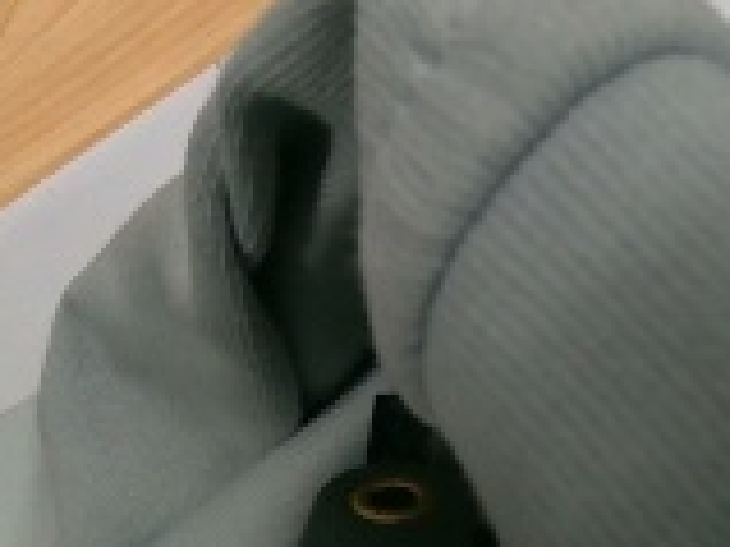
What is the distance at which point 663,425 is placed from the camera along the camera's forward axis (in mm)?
60

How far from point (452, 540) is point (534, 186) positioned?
0.092ft

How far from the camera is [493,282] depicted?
6.6 cm

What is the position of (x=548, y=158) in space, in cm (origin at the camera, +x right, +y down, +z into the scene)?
(1.2, -0.8, 6.5)

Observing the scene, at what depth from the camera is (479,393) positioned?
0.067 m

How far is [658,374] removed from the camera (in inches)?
2.36

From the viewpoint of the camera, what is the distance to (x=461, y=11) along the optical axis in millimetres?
71

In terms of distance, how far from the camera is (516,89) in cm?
6.6

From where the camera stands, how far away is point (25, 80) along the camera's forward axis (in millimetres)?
408

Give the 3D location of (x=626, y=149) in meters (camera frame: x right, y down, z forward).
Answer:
(0.017, -0.008, 0.063)

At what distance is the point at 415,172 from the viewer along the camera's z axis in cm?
6.9

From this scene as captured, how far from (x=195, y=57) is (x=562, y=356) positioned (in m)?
0.358

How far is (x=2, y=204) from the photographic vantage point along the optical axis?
39.5 cm

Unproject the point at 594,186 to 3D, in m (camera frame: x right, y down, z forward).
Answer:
(0.015, -0.006, 0.063)

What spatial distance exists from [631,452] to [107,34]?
38.2 cm
